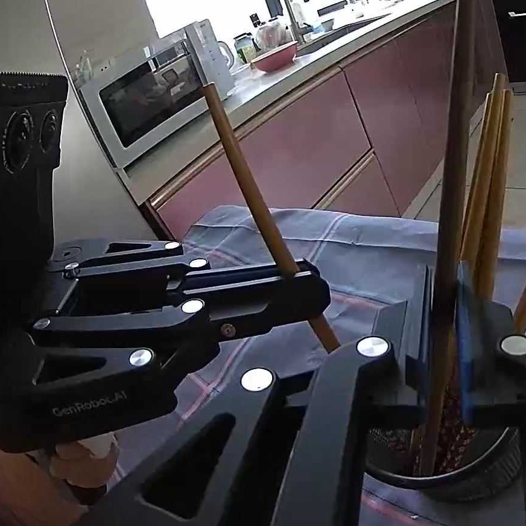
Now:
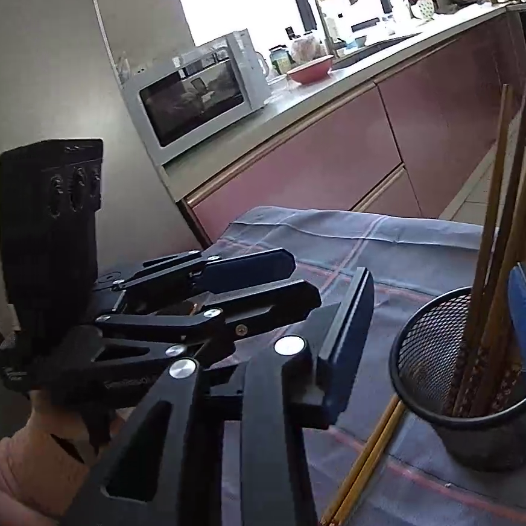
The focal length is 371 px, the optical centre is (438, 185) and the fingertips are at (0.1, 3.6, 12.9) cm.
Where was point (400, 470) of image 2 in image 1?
[366, 500]
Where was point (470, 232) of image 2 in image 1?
[431, 232]
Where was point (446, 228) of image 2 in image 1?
[407, 228]
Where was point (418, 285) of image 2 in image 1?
[376, 293]
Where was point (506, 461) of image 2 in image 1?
[474, 496]
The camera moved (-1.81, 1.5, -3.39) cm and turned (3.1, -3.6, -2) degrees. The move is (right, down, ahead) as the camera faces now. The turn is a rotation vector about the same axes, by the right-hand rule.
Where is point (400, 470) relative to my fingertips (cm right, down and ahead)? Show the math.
Match in image 1: (366, 500)
Lens distortion: too large to triangulate
Estimated depth ≈ 19.4 cm
Right of the camera ≈ -2.5 cm
Down from the camera ≈ 19.1 cm
From the fingertips = (right, down, depth) − fingertips = (-2.5, 19.1, 19.4) − (0.1, 3.6, 12.9) = (-2.6, 15.5, 6.5) cm
Would closing now pinch that exact spot? no
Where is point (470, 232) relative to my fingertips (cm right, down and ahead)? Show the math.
Match in image 1: (431, 232)
Lens distortion: small
Corrected for the turn = (431, 232) rotated by (-3.1, 3.6, 2) degrees = (452, 253)
Disparity in y = 253 − 232 = 21 px
Pixels from centre = 253 − 185 = 68 px
Depth = (focal length × move down − pixels from centre × move ahead) / disparity = (371 × 1.5 − 68 × (-3.39)) / 21 = (556.5 − (-230.52)) / 21 = 787.02 / 21 = 37.5 cm
Right of the camera = (x − centre x) × depth / focal length = (470 − 438) × 37.5 / 371 = 3.2 cm
Down from the camera = (y − centre y) × depth / focal length = (232 − 185) × 37.5 / 371 = 4.8 cm
From the fingertips = (right, down, depth) − fingertips = (3.2, 4.8, 37.5) − (0.1, 3.6, 12.9) = (3.1, 1.2, 24.6) cm
Would closing now pinch that exact spot? no
